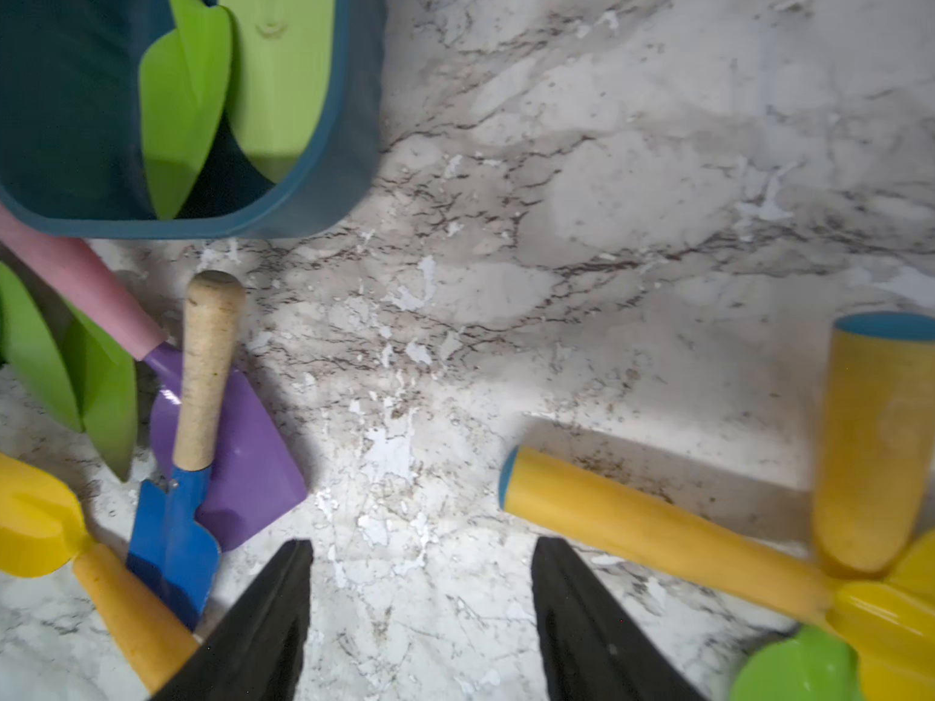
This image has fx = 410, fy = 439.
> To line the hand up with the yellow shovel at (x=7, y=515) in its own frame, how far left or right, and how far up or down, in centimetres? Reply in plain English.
Move 24.4 cm left and 11.1 cm down.
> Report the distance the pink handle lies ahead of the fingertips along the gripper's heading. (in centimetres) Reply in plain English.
10.4 cm.
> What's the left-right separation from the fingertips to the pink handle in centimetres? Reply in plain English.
Probably 14.9 cm left.
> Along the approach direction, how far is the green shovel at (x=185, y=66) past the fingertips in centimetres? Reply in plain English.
Something like 17.0 cm.
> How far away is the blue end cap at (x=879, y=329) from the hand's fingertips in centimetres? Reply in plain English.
Estimated at 14.7 cm.
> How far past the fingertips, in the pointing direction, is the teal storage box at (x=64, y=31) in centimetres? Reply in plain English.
16.2 cm in the pointing direction.
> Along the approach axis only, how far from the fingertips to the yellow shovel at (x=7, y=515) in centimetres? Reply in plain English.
Estimated 10.8 cm.
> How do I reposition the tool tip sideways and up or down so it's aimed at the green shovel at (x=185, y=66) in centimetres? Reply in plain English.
You'd go 11.4 cm left and 10.9 cm up.
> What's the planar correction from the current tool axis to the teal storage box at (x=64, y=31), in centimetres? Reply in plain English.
It's 16.2 cm left and 12.1 cm up.
